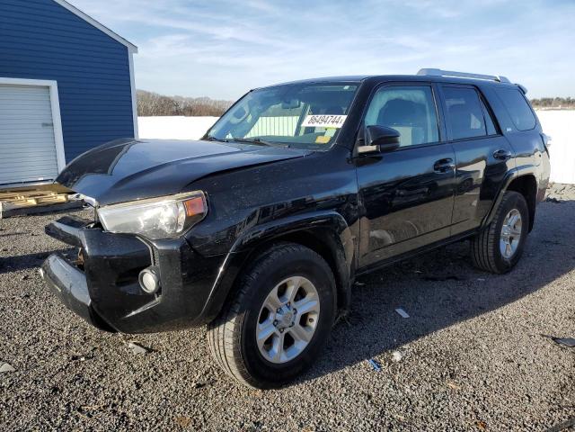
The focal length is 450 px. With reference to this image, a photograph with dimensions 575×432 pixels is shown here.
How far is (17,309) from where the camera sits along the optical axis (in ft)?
12.6

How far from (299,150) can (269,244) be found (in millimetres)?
758

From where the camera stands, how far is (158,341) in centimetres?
335

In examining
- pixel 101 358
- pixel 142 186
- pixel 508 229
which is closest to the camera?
pixel 142 186

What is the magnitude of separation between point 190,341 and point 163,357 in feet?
0.87

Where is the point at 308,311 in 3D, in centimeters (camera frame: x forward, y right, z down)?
(286, 13, 61)

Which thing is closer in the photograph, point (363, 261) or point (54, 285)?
point (54, 285)

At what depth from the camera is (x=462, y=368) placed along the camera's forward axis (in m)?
3.03

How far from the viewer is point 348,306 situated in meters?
3.16

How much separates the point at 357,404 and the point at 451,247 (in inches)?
154

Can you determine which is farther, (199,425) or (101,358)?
(101,358)

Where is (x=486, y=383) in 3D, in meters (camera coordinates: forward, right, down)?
(2.86, 1.27, 1.07)

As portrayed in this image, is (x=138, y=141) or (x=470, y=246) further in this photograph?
(x=470, y=246)

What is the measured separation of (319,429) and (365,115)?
6.90 feet

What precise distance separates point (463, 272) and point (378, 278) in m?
1.04

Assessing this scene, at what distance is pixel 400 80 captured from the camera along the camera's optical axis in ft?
11.9

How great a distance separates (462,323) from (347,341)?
1.06 metres

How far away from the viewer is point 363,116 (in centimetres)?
325

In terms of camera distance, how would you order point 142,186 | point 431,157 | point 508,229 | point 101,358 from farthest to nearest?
point 508,229
point 431,157
point 101,358
point 142,186

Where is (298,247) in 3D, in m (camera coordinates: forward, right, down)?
(2.72, 0.07, 0.19)

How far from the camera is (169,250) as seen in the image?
2262mm

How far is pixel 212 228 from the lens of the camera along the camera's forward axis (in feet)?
7.70

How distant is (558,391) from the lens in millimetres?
2783
